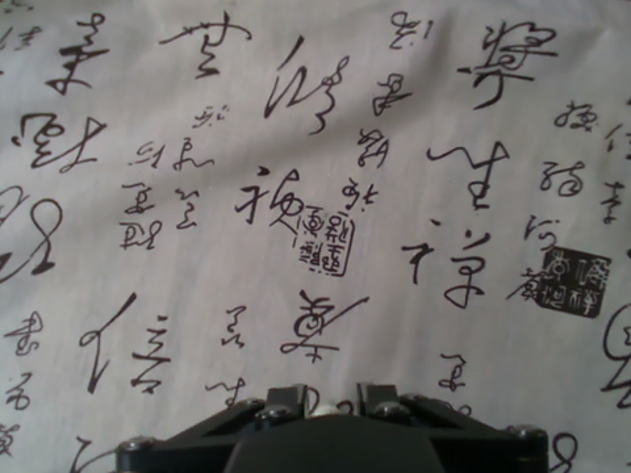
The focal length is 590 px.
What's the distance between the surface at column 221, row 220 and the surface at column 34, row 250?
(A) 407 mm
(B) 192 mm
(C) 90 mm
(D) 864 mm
(C)
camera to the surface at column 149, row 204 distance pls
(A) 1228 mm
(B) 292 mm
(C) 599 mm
(B)
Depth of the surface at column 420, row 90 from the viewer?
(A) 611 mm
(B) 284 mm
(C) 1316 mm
(B)
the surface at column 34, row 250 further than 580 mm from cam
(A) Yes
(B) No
(B)
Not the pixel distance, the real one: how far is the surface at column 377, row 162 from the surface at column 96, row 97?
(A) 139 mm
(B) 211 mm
(A)
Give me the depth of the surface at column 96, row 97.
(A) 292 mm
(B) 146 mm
(A)
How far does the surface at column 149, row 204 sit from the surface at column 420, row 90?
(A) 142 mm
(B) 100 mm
(A)
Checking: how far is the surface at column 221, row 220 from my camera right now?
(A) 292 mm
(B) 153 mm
(A)
